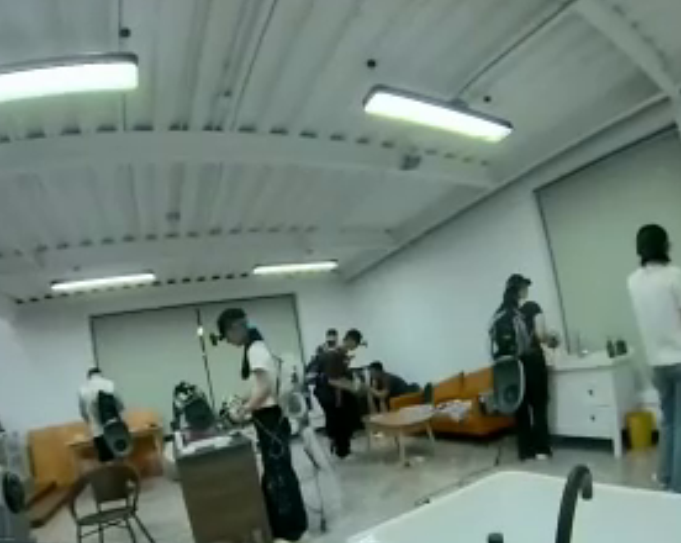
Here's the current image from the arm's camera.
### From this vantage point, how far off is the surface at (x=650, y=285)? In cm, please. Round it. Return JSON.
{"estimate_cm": 166}

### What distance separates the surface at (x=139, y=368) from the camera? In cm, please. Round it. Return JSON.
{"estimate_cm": 485}

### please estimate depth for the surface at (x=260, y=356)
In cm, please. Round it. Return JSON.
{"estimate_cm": 218}

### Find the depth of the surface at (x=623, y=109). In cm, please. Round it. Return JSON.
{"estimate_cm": 261}

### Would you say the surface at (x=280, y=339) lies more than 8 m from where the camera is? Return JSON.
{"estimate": false}

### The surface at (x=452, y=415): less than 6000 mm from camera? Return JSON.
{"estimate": true}

